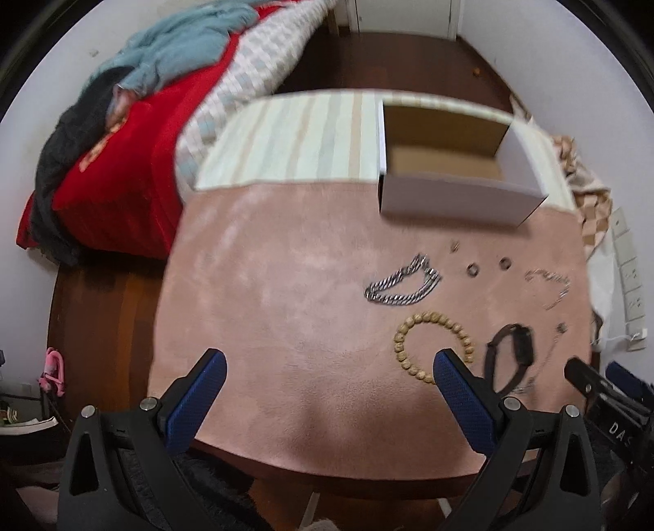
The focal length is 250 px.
What's the straight distance from the spot at (364, 94) over to the spot at (432, 183) in millimetres?
272

Estimate the camera's range to the spot at (364, 94). I need it in millimetres.
344

Which is closer to the camera if you compare the spot at (432, 183) and the spot at (452, 396)?
spot at (452, 396)

Which of the two, the spot at (182, 398) or the spot at (228, 238), is further from the camera?
spot at (228, 238)

Need depth of the spot at (198, 378) from the camera. I need it in millimetres.
81

In this image, is the spot at (292, 212) over 100 millimeters away from the camera?
yes

